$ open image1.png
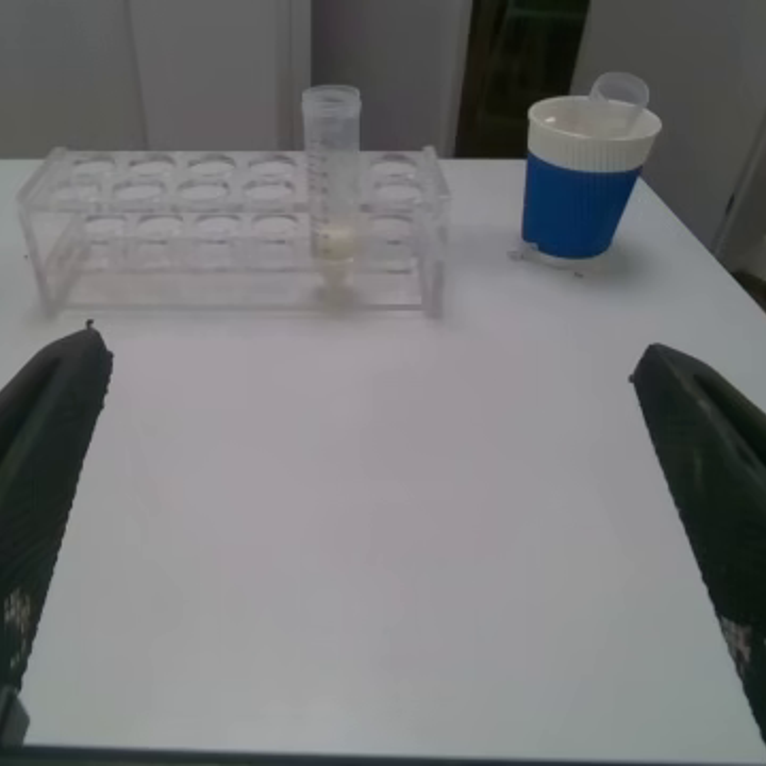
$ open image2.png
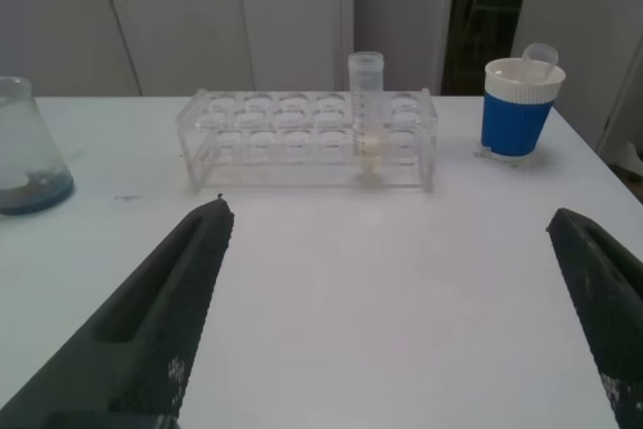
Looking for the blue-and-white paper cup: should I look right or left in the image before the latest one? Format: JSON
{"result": "right"}
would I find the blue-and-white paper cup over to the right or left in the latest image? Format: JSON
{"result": "right"}
